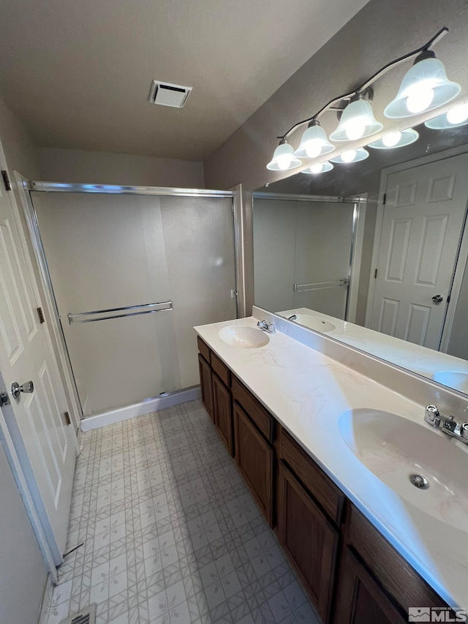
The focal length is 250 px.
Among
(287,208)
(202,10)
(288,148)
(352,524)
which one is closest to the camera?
(352,524)

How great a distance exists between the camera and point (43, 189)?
5.33 ft

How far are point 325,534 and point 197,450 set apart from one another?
1227 millimetres

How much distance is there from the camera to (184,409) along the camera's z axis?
2305 mm

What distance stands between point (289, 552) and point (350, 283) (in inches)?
48.2

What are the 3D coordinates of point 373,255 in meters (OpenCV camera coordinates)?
(0.63, -0.26, 1.12)

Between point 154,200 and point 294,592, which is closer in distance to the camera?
point 294,592

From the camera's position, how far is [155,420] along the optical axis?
2.17m

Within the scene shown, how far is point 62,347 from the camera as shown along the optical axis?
6.11 ft

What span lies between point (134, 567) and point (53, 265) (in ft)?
6.10

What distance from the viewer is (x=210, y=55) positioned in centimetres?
118

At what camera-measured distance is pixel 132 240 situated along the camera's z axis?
6.44 feet

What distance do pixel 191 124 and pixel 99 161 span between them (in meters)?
1.02

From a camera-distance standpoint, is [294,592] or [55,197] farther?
[55,197]

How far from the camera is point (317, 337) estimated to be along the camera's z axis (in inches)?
56.4

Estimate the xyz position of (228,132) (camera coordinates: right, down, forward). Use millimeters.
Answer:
(-44, -1430, 1954)

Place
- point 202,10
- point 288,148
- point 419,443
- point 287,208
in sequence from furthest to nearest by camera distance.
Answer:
point 287,208 > point 288,148 > point 202,10 > point 419,443

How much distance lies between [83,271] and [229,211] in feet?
4.22

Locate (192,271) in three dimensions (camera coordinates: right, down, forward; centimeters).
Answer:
(-37, -36, 221)

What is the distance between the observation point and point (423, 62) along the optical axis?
732mm

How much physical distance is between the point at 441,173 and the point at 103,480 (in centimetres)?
237

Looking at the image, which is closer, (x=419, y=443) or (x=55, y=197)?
(x=419, y=443)

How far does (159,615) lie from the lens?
1001 mm
